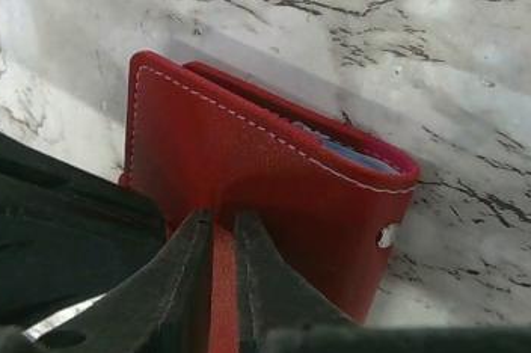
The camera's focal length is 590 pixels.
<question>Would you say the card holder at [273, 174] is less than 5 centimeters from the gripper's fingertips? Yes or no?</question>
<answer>yes</answer>
